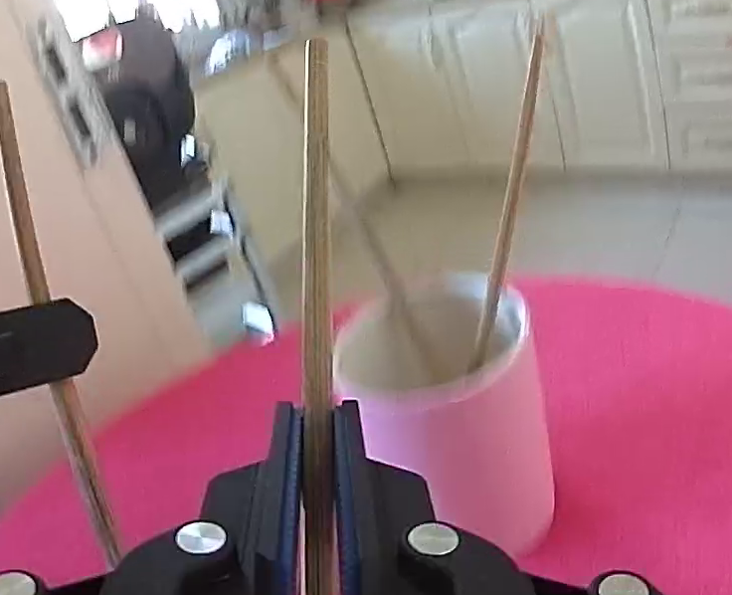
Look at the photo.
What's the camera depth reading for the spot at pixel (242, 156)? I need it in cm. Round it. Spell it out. one hundred ninety-five centimetres
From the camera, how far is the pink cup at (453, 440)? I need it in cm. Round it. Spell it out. twenty-one centimetres
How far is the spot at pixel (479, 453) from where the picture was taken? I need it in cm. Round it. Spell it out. twenty-one centimetres
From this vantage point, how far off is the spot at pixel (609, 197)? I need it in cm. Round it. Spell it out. one hundred ninety-eight centimetres
